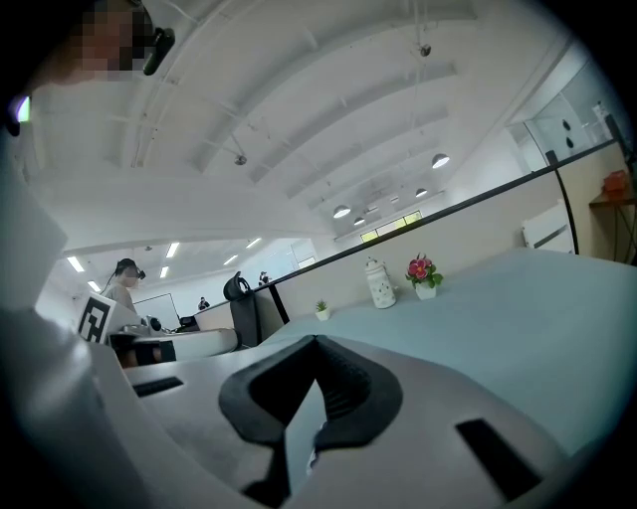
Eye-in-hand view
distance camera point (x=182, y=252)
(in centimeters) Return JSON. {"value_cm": 360.4}
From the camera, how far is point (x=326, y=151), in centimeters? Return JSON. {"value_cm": 323.5}
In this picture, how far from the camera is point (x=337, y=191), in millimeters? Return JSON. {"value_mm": 4792}
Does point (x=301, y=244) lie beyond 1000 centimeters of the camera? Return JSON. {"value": false}
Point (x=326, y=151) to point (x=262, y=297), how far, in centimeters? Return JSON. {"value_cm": 376.2}
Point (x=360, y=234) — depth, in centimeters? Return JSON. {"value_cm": 600.5}
